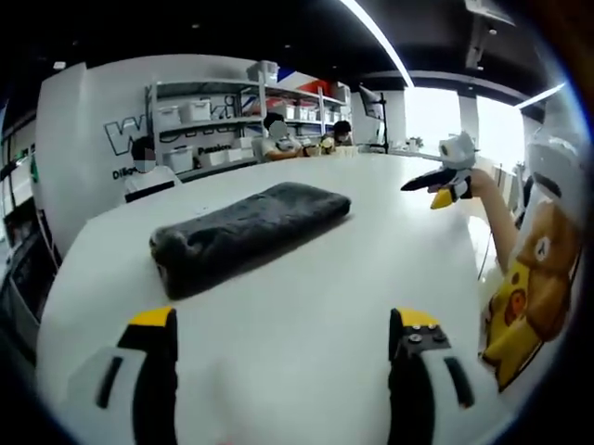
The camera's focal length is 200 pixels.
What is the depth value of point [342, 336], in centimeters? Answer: about 15.1 cm
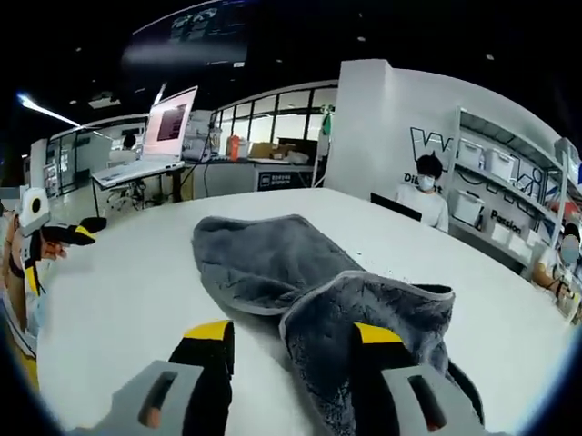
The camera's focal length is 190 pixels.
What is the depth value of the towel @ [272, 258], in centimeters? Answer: about 30.5 cm
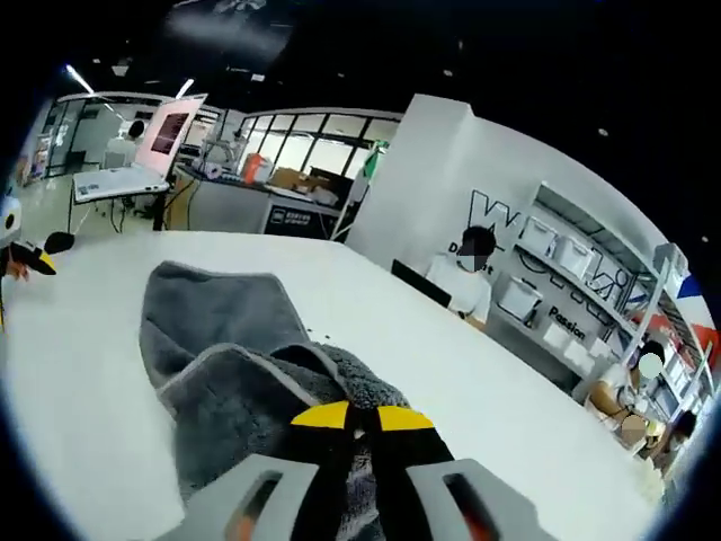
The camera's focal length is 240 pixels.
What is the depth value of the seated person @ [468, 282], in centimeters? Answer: about 138.1 cm
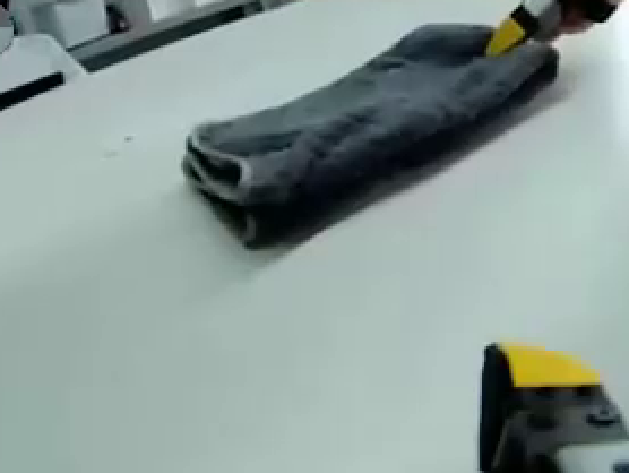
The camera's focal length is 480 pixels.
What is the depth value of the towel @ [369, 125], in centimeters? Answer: about 37.1 cm
